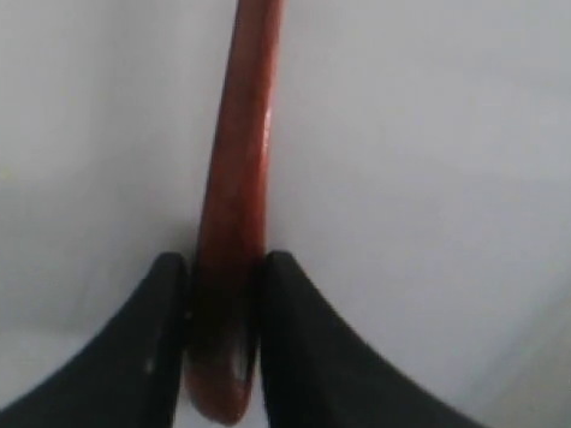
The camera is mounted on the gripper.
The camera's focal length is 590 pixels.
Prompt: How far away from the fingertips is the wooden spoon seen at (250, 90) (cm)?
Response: around 4.3 cm

